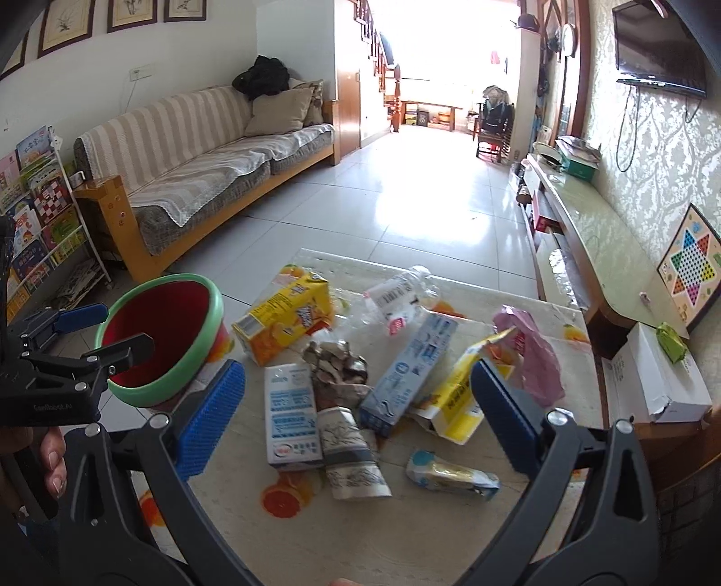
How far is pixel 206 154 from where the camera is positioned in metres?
1.472

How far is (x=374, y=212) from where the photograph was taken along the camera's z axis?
1.577m

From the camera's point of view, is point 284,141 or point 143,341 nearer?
point 143,341

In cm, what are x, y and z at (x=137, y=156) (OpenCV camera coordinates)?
(-121.9, -69.4, 104.0)

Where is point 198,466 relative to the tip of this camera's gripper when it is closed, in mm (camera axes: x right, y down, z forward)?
(-51, 21, -67)

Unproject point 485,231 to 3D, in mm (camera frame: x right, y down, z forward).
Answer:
(711, -285, 1429)

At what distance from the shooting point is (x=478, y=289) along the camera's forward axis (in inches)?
16.71

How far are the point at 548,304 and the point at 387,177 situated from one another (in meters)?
1.838

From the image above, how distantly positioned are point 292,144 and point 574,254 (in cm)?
164.0

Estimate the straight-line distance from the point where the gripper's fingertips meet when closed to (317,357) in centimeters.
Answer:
16.2

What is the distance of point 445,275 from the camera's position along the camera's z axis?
114.2cm

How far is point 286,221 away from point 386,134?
258.3cm

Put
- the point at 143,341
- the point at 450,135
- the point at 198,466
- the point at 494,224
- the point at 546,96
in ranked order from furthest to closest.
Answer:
the point at 450,135 → the point at 546,96 → the point at 494,224 → the point at 143,341 → the point at 198,466

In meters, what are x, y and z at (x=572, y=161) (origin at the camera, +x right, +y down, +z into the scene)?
(1.248, -0.710, 1.144)

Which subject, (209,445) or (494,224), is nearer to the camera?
(209,445)

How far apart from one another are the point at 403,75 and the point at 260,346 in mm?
4607

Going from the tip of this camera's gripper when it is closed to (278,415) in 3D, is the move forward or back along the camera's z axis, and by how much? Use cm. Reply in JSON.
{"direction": "forward", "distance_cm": 10.6}

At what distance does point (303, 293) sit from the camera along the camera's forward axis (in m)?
0.335

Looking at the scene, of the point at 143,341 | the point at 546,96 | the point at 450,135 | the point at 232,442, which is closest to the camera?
the point at 143,341

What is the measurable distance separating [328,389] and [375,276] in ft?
0.763

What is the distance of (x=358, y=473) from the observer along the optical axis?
0.599 ft

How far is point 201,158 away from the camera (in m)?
1.393

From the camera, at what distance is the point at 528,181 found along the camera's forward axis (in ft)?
4.720

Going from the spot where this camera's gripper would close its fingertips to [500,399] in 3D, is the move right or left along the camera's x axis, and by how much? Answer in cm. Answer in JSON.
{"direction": "right", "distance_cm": 4.8}

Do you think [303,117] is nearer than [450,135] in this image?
Yes

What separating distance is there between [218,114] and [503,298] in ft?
6.610

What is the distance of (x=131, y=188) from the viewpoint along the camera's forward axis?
1070 mm
